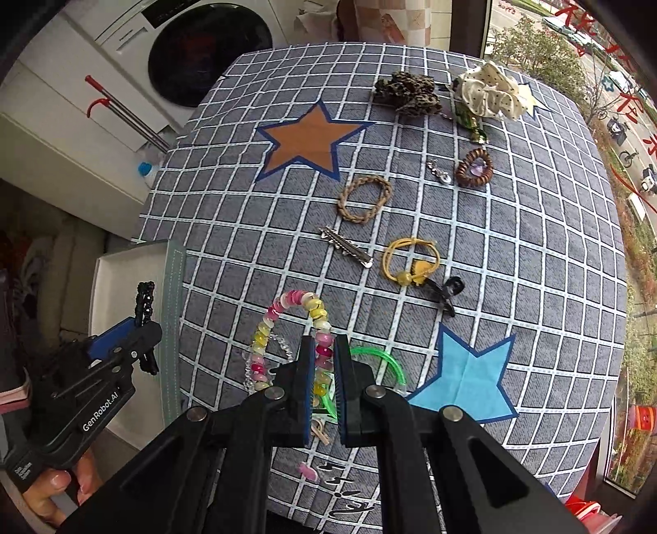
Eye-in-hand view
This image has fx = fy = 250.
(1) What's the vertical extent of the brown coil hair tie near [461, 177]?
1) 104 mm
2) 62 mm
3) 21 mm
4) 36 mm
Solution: 3
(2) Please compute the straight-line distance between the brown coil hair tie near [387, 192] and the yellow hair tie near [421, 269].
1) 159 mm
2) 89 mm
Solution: 2
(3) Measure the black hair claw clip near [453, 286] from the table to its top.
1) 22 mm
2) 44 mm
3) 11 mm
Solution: 1
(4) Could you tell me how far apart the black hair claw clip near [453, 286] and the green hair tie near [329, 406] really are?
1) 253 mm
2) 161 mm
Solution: 2
